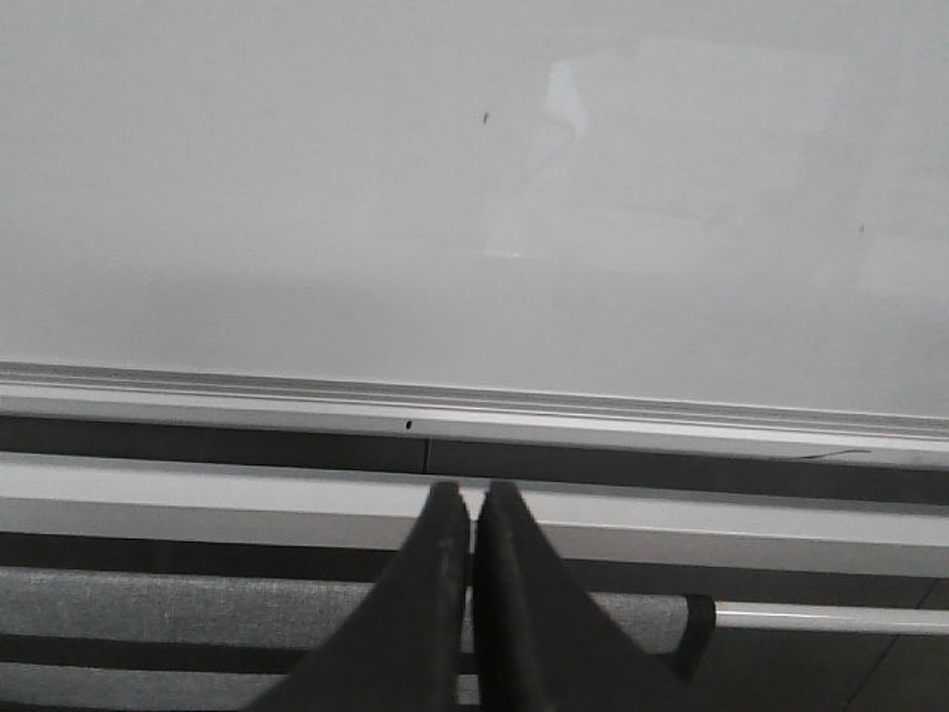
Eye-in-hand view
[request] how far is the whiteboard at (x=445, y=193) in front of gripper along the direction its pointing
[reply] roughly 13.4 centimeters
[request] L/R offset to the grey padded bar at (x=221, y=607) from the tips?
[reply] left: 9.0 centimeters
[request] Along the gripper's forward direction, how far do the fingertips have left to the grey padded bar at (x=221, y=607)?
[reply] roughly 12.0 centimeters
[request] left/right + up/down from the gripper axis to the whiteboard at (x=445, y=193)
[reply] left: 0.7 centimeters and up: 3.0 centimeters
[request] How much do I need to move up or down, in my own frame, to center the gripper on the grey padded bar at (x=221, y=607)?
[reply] down: 11.8 centimeters
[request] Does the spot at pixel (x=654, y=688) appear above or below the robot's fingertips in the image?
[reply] below
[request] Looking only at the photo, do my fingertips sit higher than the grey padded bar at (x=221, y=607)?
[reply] yes
